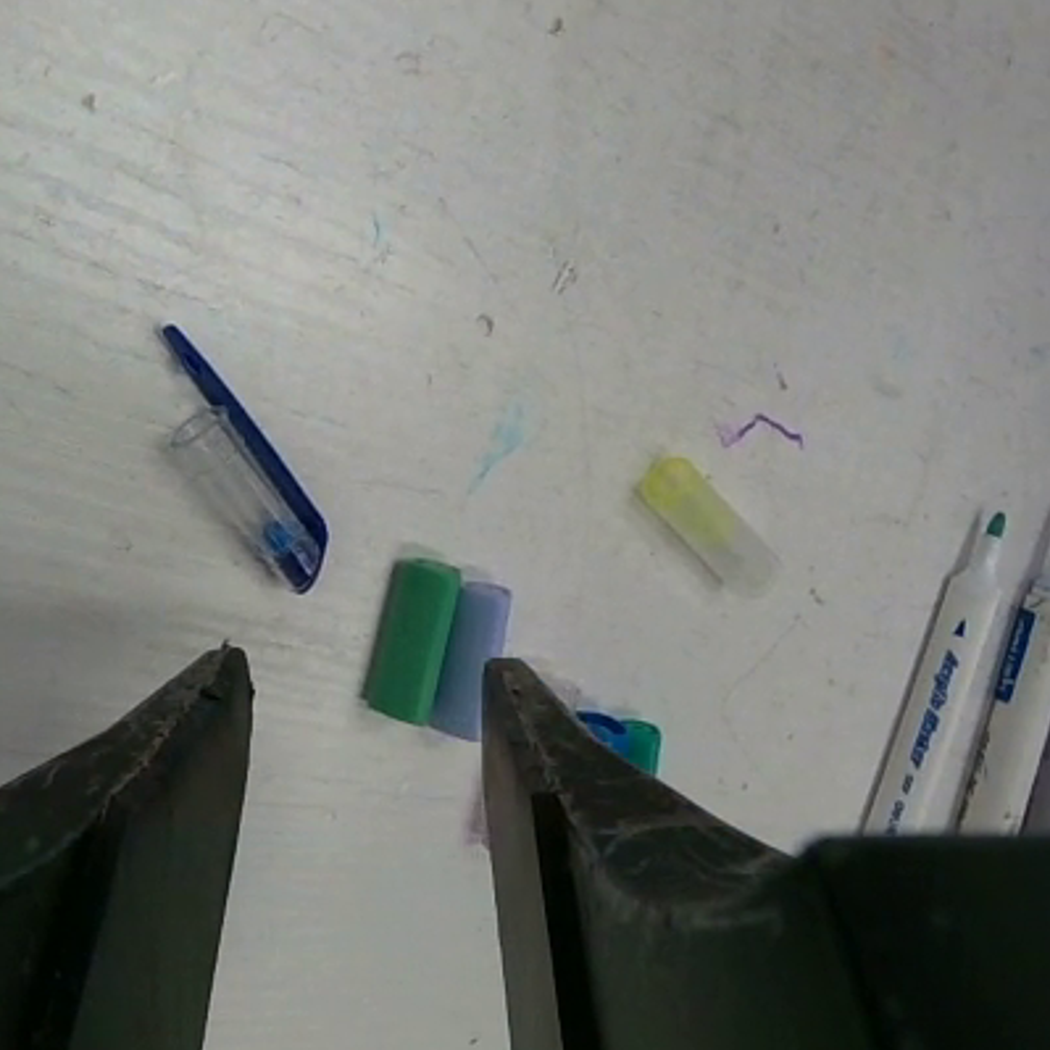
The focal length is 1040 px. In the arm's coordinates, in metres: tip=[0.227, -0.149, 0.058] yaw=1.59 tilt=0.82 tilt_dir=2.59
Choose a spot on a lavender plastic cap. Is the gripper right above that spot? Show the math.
Lavender plastic cap: pixel (485, 603)
Spot straight below the gripper: (246, 607)
Offset right in the image ≈ 0.046 m
Offset up in the image ≈ -0.003 m
Image right, in the arm's axes = (cos(yaw), sin(yaw)) = (cos(1.59), sin(1.59)) = (-0.019, 1.000)
Image up, in the arm's axes = (-sin(yaw), cos(yaw)) = (-1.000, -0.019)
Move = offset right × image right + offset up × image up = 0.046 × (-0.019, 1.000) + (-0.003) × (-1.000, -0.019) = (0.002, 0.046) m
Target = tip + move = (0.227, -0.149) + (0.002, 0.046) = (0.229, -0.103) m
Distance to move = √(0.002² + 0.046²) = 0.046 m
Lined up (within 0.02 m)? 0.046 ≥ 0.02, so no
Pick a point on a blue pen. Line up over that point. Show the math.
Blue pen: pixel (235, 459)
Spot straight below the gripper: (246, 607)
Offset right in the image ≈ -0.001 m
Offset up in the image ≈ 0.027 m
Image right, in the arm's axes = (cos(yaw), sin(yaw)) = (cos(1.59), sin(1.59)) = (-0.019, 1.000)
Image up, in the arm's axes = (-sin(yaw), cos(yaw)) = (-1.000, -0.019)
Move = offset right × image right + offset up × image up = -0.001 × (-0.019, 1.000) + 0.027 × (-1.000, -0.019) = (-0.027, -0.002) m
Target = tip + move = (0.227, -0.149) + (-0.027, -0.002) = (0.200, -0.151) m
Distance to move = √((-0.027)² + (-0.002)²) = 0.027 m
Lined up before moving (within 0.02 m)? 0.027 ≥ 0.02, so no
